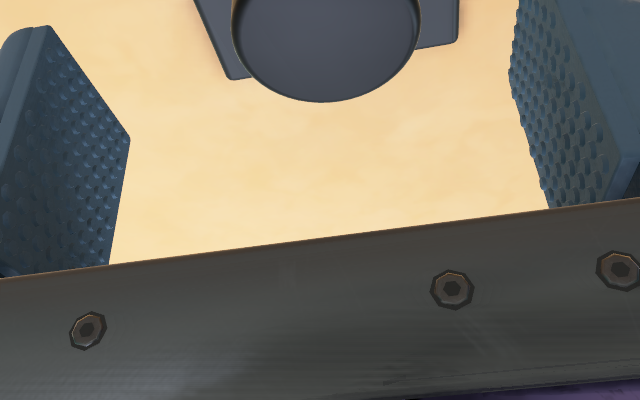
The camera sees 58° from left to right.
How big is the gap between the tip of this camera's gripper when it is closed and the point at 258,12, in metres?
0.067

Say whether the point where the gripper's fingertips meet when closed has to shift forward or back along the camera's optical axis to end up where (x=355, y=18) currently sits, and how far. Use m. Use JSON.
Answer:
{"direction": "forward", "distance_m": 0.063}

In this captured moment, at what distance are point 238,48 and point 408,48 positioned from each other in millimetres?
60

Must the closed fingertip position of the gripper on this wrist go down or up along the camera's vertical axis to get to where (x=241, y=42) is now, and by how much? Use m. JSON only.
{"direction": "up", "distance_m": 0.021}

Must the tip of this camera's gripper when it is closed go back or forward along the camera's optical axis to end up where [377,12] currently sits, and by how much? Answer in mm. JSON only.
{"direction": "forward", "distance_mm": 61}

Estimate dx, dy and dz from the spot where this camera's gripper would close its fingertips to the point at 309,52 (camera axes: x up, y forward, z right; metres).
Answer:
(0.019, 0.074, 0.002)

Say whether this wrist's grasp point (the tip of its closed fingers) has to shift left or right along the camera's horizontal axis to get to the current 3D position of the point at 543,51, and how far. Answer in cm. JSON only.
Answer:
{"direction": "right", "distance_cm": 4.6}

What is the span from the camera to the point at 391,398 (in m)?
0.061

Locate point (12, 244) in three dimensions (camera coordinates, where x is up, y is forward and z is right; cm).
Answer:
(-0.7, 9.6, -5.1)

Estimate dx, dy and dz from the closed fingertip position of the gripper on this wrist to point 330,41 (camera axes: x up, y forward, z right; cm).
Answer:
(2.2, 7.0, 0.9)

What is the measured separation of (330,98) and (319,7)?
4.2 cm

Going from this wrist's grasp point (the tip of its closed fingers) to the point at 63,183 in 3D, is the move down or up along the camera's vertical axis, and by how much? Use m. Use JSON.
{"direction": "down", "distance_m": 0.029}

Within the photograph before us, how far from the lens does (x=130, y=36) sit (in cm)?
25.7

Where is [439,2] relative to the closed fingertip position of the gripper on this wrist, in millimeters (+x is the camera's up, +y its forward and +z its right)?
(50, 113, 55)

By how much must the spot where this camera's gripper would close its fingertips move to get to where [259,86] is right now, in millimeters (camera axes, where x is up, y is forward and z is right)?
(24, 159, -25)

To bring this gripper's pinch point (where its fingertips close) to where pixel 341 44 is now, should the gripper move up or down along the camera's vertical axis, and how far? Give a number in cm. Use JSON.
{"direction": "up", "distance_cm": 2.1}

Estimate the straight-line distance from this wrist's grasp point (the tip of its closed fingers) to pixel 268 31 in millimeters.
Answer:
70

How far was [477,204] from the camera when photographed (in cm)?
38.8

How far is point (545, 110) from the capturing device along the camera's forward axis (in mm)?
109

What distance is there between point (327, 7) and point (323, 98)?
42mm
